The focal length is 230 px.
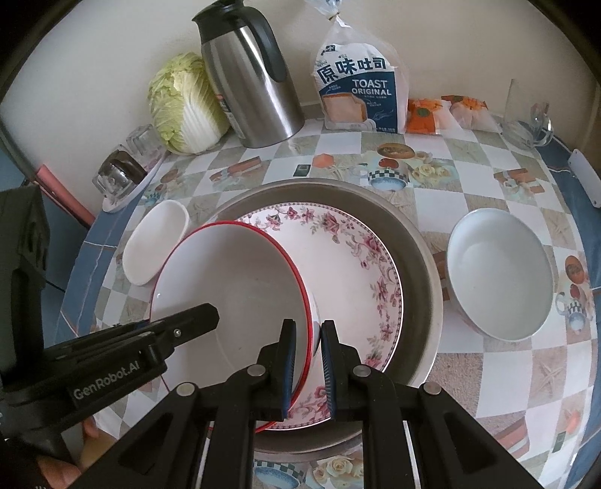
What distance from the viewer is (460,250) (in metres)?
0.162

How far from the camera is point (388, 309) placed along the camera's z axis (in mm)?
149

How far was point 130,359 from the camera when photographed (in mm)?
64

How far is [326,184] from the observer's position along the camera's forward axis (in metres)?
0.204

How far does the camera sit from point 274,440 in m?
0.114

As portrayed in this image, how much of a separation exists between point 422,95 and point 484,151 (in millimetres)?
188

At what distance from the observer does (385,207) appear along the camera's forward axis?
17.7cm

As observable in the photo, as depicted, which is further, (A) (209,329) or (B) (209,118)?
(B) (209,118)

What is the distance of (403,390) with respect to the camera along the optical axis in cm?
7.0

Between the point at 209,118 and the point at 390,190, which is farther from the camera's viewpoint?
the point at 209,118

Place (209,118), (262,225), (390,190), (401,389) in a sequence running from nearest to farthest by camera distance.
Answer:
(401,389), (262,225), (390,190), (209,118)

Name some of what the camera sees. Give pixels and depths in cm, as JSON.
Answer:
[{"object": "white bowl", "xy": [500, 275], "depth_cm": 15.9}, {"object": "desk", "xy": [470, 380], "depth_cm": 14.5}, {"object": "flowered plate", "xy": [349, 263], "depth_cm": 18.5}, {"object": "red-rimmed bowl", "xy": [233, 286], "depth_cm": 16.6}, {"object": "steel basin", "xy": [421, 241], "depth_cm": 15.4}]

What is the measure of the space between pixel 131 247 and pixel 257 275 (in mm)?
217

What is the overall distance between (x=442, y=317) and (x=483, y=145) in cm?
32.3

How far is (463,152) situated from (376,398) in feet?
1.154

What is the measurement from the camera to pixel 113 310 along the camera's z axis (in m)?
0.286

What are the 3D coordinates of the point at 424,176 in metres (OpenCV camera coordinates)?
(0.150, -0.111, 0.246)

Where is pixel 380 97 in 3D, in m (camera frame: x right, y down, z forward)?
(0.104, -0.228, 0.241)
